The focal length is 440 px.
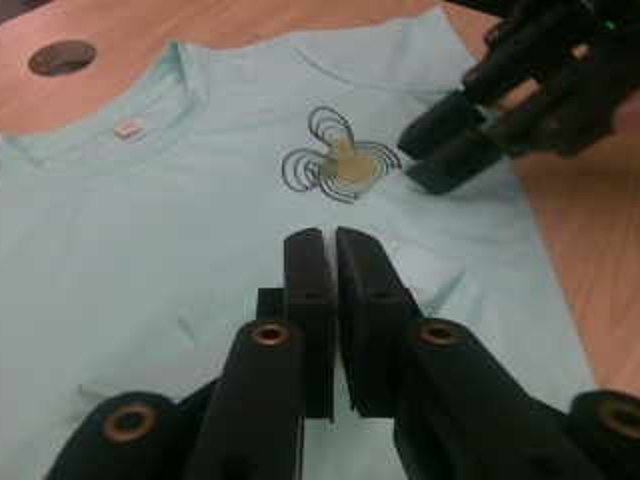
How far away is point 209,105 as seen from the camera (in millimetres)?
281

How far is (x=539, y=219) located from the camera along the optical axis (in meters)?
0.24

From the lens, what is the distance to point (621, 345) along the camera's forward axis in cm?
19.6

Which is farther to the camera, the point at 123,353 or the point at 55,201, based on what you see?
the point at 55,201

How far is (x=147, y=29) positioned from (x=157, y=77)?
0.229ft

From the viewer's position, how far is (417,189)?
24.1cm

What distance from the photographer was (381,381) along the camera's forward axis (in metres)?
0.08

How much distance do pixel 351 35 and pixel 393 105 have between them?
0.299 ft

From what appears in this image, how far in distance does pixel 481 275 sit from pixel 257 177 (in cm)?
12.7

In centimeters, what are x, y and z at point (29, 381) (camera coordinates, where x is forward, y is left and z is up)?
(16.9, 12.1, -5.9)

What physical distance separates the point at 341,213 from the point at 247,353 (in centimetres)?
16.7

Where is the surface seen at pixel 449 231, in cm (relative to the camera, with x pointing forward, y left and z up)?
(22.7, -6.5, 0.5)

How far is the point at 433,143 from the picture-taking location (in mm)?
238

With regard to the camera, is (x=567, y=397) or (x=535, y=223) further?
(x=535, y=223)

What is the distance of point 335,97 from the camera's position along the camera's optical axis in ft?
0.95

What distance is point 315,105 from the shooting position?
0.935 ft

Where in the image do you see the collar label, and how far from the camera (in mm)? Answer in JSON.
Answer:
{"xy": [125, 127], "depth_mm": 263}

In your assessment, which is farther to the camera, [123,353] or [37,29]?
[37,29]
